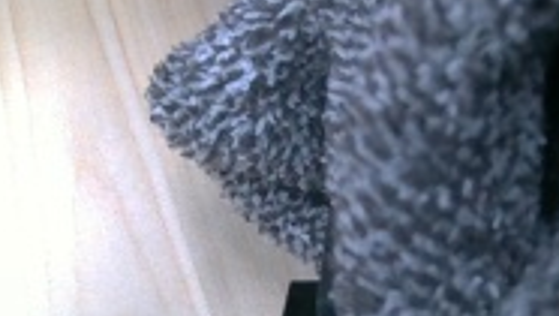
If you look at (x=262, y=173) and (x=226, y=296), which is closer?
(x=262, y=173)

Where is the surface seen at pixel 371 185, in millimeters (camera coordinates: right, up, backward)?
(10, -3, -71)

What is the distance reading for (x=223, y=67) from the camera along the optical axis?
3.65 inches

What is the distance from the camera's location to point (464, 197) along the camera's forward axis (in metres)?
0.067

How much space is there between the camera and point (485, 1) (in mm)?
60

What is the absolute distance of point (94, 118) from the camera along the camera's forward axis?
0.158m

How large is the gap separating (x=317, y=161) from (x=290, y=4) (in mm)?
22

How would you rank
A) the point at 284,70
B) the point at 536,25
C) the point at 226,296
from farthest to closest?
the point at 226,296 > the point at 284,70 > the point at 536,25

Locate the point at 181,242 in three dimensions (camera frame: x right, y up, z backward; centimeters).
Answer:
(-2.0, -1.8, -14.1)

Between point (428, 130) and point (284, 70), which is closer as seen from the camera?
point (428, 130)

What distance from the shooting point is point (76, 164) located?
15.5 cm

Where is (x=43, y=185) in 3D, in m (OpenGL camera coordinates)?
(-0.052, -0.006, -0.155)

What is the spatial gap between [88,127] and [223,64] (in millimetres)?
74

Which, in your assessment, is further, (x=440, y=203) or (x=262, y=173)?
(x=262, y=173)

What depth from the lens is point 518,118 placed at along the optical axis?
6.5cm

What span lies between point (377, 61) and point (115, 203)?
9.4 cm

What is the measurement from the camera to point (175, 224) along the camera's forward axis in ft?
0.470

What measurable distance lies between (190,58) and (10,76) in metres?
0.088

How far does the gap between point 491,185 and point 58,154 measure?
115mm

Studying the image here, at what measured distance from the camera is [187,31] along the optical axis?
161 mm

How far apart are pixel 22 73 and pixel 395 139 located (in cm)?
12.5

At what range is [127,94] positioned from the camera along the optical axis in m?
0.159

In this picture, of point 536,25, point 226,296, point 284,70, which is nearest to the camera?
point 536,25
